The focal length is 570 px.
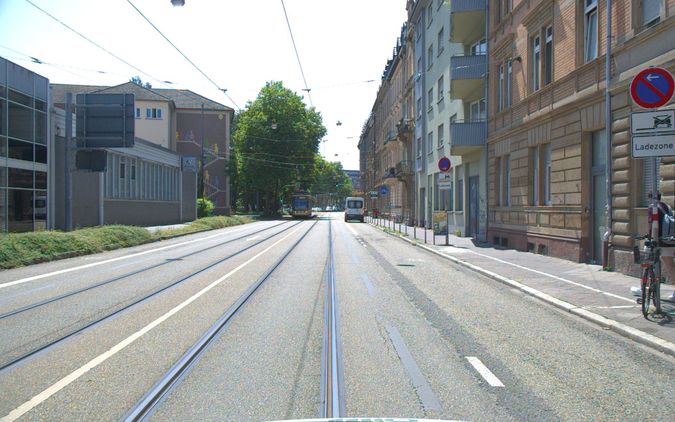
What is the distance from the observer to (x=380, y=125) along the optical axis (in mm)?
73210

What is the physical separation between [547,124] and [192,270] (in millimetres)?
11363

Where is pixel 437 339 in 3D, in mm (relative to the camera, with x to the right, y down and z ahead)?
(1121, 1491, 6713)

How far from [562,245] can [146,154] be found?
32.7m

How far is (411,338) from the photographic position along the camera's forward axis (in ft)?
22.0

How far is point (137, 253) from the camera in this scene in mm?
18998

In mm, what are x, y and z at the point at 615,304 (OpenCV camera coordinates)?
(4325, 1466, 9021)

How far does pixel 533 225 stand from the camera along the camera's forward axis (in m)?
18.9

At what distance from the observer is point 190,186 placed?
54448 mm

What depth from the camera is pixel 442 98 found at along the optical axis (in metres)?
33.6

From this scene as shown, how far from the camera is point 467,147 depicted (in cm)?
2548

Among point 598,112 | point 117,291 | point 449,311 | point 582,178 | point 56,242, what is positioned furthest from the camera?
point 56,242

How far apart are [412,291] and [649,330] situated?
432cm

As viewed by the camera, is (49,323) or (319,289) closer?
(49,323)

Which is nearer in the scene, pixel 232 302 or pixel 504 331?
pixel 504 331

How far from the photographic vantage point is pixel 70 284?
35.9 ft

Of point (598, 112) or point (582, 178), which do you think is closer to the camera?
point (598, 112)

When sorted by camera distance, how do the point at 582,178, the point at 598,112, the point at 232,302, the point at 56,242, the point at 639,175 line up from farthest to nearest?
1. the point at 56,242
2. the point at 582,178
3. the point at 598,112
4. the point at 639,175
5. the point at 232,302

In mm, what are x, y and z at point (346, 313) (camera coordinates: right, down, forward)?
(46, 1453, 8204)

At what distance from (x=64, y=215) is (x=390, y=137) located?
38.6 metres

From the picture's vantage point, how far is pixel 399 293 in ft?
34.0

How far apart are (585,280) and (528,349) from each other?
6.32 meters

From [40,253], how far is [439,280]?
36.3ft
